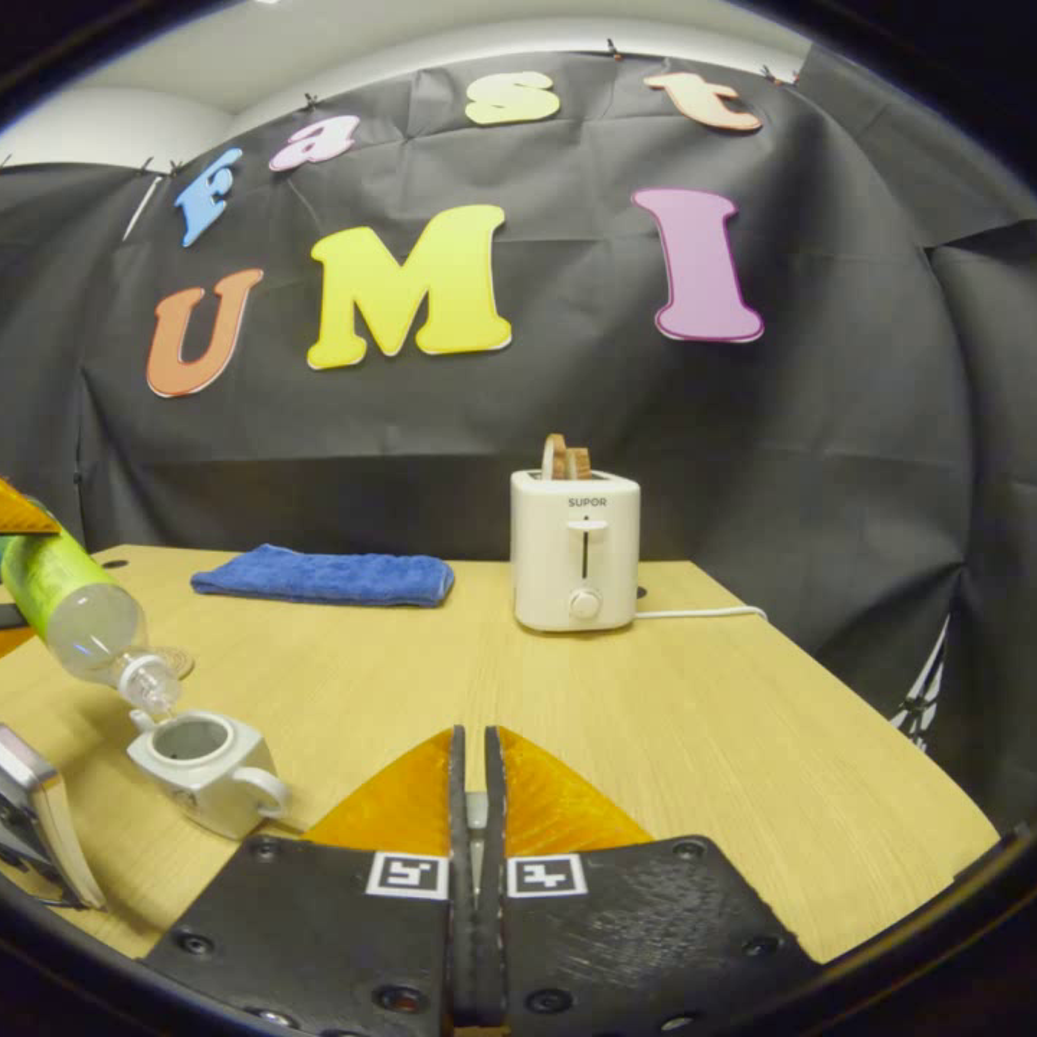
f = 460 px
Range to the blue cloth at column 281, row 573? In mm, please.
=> 581 mm
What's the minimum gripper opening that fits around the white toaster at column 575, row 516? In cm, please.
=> 12.7 cm
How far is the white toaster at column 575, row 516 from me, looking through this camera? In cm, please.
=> 41.6 cm
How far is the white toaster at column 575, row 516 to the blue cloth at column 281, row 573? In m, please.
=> 0.403 m
